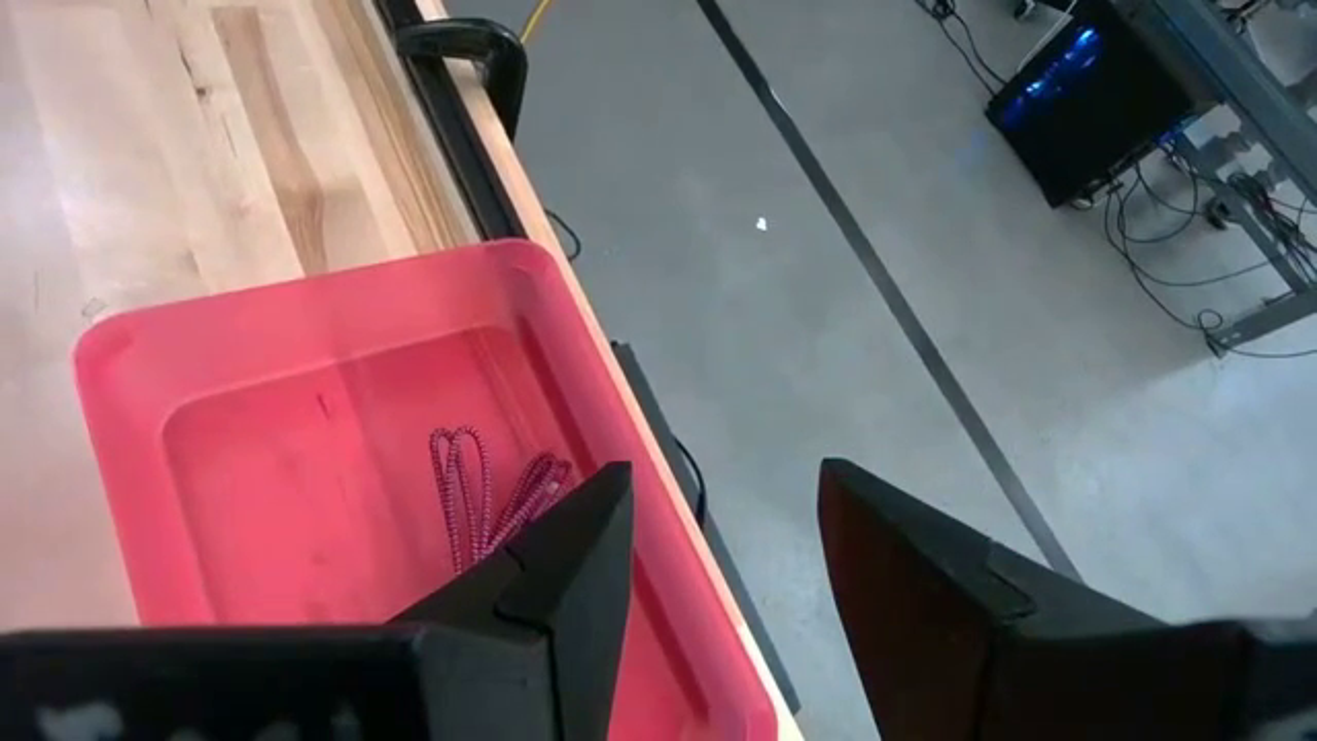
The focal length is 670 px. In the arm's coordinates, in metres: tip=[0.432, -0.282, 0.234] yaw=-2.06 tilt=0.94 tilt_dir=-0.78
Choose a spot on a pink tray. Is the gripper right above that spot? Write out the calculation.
Pink tray: pixel (309, 392)
Where the gripper would land: (500, 661)
Gap right in the image ≈ -0.106 m
Gap up in the image ≈ 0.114 m
Image right, in the arm's axes = (cos(yaw), sin(yaw)) = (cos(-2.06), sin(-2.06)) = (-0.470, -0.883)
Image up, in the arm's axes = (-sin(yaw), cos(yaw)) = (0.883, -0.470)
Move = gap right * image right + gap up * image up = -0.106 * (-0.470, -0.883) + 0.114 * (0.883, -0.470) = (0.150, 0.040) m
Target = tip + move = (0.432, -0.282) + (0.150, 0.040) = (0.582, -0.242) m
Length of the move = sqrt(0.150^2 + 0.040^2) = 0.155 m
Lined up (within 0.02 m)? 0.155 >= 0.02, so no
